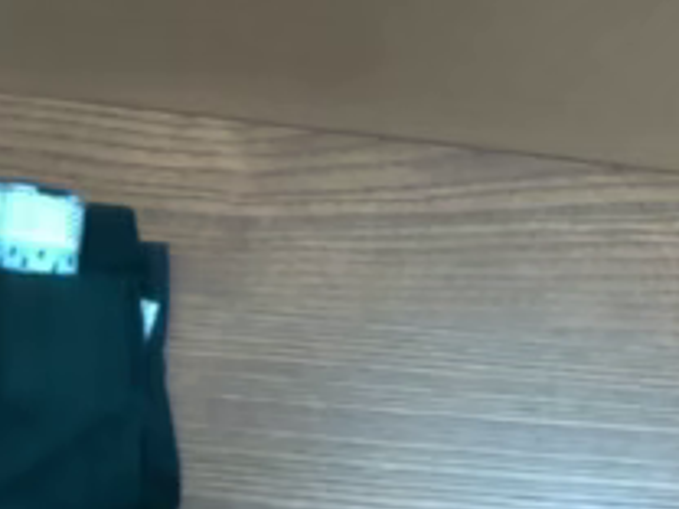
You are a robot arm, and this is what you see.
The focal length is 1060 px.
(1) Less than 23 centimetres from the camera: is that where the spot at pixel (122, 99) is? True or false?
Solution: False
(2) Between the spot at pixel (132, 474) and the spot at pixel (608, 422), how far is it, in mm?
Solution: ~191 millimetres
